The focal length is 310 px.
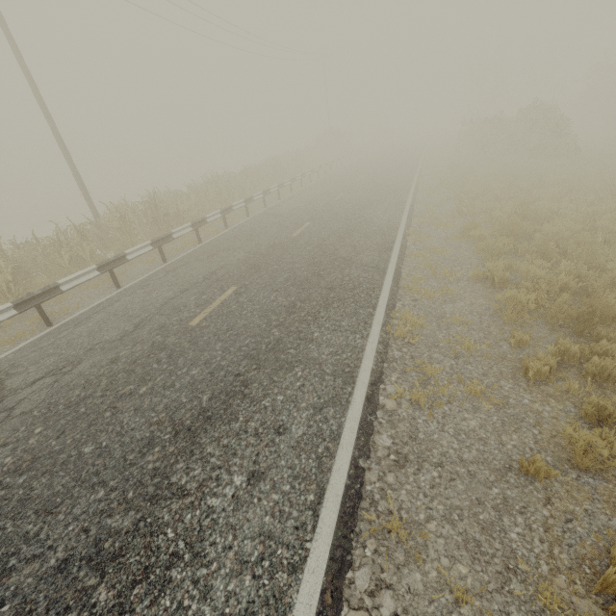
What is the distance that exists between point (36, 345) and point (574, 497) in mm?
9138

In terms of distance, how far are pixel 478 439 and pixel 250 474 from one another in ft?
8.96

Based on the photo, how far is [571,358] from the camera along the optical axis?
4605 mm

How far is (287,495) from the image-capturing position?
3.21 meters

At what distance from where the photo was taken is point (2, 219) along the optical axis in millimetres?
30531

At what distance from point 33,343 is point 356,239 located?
8781mm

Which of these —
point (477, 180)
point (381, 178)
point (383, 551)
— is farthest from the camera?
point (381, 178)

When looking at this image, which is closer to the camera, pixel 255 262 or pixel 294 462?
pixel 294 462

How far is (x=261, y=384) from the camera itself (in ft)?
15.2

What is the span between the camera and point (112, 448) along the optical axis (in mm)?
3867

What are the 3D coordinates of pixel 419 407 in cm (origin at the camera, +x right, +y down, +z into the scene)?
(153, 137, 423)

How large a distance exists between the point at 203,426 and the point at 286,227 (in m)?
9.37

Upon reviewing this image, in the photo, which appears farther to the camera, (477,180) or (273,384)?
(477,180)

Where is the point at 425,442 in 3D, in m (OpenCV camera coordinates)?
(1.44, 1.64, 3.77)

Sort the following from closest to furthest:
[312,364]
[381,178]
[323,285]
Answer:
[312,364]
[323,285]
[381,178]

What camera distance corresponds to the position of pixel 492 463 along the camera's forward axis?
3453 millimetres

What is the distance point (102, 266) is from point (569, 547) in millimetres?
10290

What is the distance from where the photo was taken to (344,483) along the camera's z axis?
10.8ft

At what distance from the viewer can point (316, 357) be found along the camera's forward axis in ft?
16.6

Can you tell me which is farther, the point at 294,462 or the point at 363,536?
the point at 294,462

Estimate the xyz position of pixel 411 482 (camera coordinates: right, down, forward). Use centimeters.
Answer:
(113, 191, 337)

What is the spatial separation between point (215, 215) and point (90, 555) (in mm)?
11878

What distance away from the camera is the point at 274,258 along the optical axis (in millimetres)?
9188
